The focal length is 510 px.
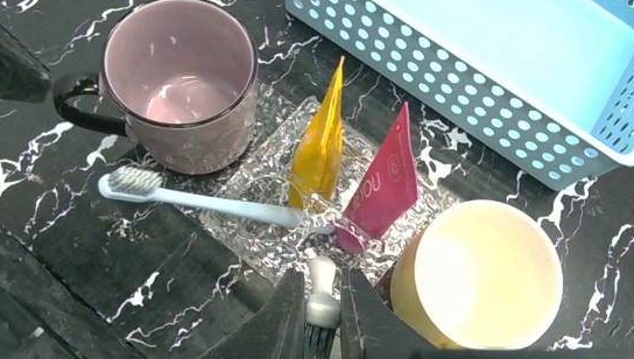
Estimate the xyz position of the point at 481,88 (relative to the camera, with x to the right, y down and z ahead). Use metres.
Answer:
(0.113, -0.062, 0.347)

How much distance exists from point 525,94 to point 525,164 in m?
0.079

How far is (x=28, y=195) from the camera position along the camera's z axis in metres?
0.357

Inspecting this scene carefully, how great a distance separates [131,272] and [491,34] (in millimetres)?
349

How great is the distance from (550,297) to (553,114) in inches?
4.95

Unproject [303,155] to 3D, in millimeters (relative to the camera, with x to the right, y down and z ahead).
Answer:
(-7, -12, 264)

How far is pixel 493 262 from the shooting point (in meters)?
0.265

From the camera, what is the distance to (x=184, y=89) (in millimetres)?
386

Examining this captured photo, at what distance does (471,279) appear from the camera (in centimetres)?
25.9

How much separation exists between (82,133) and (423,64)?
0.253 m

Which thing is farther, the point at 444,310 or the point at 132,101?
the point at 132,101

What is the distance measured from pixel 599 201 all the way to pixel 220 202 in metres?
0.308

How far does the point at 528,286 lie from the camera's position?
0.263 metres

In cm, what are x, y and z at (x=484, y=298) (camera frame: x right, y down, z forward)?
(8.7, 6.2, 25.5)

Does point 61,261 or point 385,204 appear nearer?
point 385,204

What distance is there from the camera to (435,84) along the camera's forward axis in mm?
378

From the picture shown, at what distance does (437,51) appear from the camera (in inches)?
13.61

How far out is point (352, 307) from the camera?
109mm

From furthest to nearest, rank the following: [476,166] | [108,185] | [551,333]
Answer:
[476,166] > [551,333] > [108,185]

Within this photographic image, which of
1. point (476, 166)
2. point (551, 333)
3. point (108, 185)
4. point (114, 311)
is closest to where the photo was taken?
point (108, 185)

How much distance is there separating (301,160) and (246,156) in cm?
11.6

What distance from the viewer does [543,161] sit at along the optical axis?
0.368m

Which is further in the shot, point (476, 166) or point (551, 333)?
point (476, 166)
